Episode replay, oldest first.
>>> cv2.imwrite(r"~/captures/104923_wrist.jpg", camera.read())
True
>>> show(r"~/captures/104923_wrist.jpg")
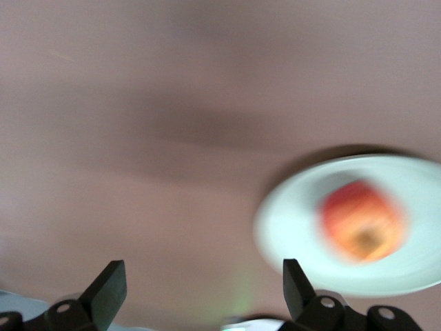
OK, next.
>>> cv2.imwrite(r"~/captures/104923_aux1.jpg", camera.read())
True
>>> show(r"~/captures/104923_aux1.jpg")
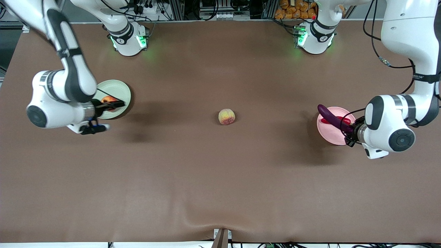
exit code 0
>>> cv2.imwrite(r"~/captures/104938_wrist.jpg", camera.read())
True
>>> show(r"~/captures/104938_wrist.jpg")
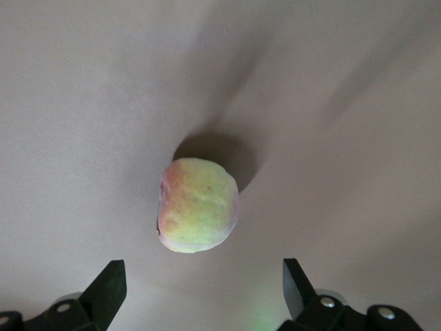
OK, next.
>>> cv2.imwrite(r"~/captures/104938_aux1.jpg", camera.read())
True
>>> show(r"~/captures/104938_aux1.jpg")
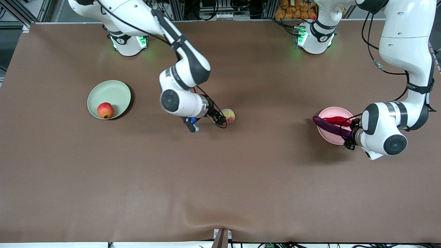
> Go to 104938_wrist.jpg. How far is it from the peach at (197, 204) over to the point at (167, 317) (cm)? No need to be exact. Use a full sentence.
A straight line from the peach at (197, 204) to the point at (167, 317) would be 30 cm long.
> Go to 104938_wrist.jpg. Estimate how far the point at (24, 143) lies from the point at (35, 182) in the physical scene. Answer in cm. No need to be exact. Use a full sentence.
A straight line from the point at (35, 182) to the point at (24, 143) would be 4 cm long.
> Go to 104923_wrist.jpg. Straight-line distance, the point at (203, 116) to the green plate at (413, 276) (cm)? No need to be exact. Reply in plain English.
Straight-line distance, the point at (203, 116) to the green plate at (413, 276): 32 cm.
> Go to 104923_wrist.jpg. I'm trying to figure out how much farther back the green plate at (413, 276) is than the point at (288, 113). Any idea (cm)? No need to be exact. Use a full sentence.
The additional distance from the camera to the green plate at (413, 276), beyond the point at (288, 113), is 6 cm.
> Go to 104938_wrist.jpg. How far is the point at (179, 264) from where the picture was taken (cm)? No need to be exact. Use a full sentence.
As far as I can tell, the point at (179, 264) is 33 cm from the camera.
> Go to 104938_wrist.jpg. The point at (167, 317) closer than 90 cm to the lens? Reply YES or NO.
YES
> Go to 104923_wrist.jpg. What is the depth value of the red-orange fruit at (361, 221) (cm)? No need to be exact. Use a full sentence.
The red-orange fruit at (361, 221) has a depth from the camera of 26 cm.
